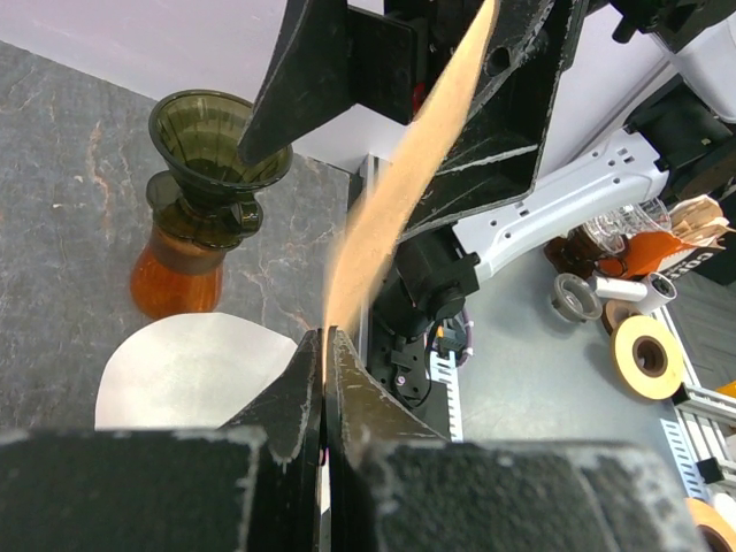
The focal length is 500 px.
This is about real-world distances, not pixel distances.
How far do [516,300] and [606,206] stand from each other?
27.9 cm

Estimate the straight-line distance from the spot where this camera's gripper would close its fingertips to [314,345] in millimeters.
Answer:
26

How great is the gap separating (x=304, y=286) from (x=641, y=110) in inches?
15.12

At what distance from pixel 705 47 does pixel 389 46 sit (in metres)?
0.250

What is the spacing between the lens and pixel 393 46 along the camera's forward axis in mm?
233

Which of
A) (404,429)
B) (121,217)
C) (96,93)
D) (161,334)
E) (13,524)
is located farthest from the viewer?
(96,93)

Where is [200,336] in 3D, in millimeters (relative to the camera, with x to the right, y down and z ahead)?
(-82, 30, 239)

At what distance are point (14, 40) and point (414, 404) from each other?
672 mm

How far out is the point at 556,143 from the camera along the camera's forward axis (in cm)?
77.9

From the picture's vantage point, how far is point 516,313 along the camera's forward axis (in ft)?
2.371

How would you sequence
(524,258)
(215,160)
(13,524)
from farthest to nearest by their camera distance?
(524,258), (215,160), (13,524)

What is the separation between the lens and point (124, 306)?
465mm

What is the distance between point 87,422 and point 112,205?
245mm

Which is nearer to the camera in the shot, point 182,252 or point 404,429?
point 404,429

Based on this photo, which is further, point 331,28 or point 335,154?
point 335,154

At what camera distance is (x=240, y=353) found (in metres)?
0.248

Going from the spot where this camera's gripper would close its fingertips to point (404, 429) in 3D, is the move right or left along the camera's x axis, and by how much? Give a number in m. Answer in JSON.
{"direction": "right", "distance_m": 0.018}

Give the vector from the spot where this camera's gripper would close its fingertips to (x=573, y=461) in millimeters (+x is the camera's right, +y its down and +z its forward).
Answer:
(26, -7, -115)

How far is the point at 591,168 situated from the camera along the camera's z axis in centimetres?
47.9

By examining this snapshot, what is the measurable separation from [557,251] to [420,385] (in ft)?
1.315

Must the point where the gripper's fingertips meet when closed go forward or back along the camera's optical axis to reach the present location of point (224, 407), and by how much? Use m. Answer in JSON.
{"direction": "forward", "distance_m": 0.089}

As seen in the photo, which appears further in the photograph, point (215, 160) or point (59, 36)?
point (59, 36)

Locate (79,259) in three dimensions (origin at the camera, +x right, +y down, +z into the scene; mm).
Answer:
(-286, -17, 471)

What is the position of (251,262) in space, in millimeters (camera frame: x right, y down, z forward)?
(-135, -15, 565)

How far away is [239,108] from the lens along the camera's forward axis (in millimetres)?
394

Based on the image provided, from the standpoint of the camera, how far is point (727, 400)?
0.764 metres

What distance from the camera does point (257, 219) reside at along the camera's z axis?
15.39 inches
